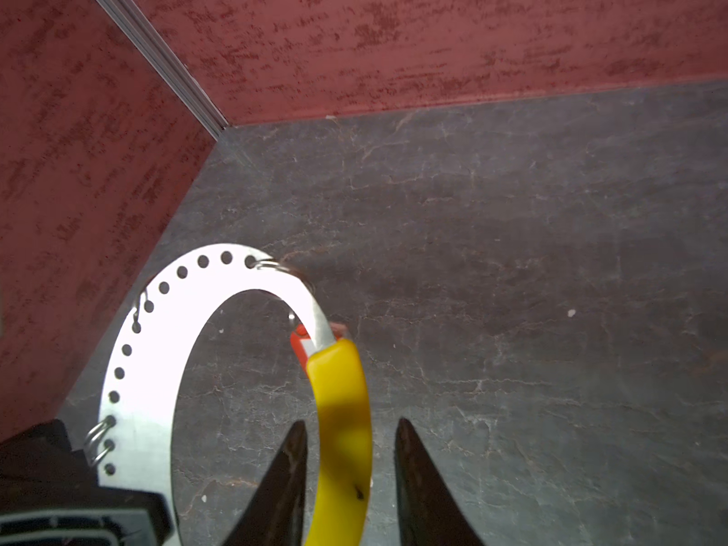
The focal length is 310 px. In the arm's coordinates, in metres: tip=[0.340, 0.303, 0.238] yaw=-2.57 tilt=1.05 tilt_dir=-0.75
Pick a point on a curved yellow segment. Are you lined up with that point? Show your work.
Curved yellow segment: pixel (336, 372)
Spot straight below the gripper: (348, 440)
Error right in the picture ≈ 0.001 m
Error up in the picture ≈ 0.017 m
Picture right, in the arm's axes = (cos(yaw), sin(yaw)) = (cos(-2.57), sin(-2.57)) = (-0.841, -0.541)
Picture up, in the arm's axes = (-sin(yaw), cos(yaw)) = (0.541, -0.841)
Move = error right × picture right + error up × picture up = 0.001 × (-0.841, -0.541) + 0.017 × (0.541, -0.841) = (0.008, -0.015) m
New position = tip + move = (0.340, 0.303) + (0.008, -0.015) = (0.348, 0.288) m
Distance to move = √(0.008² + (-0.015)²) = 0.017 m
Lined up (within 0.02 m)? 0.017 < 0.02, so yes
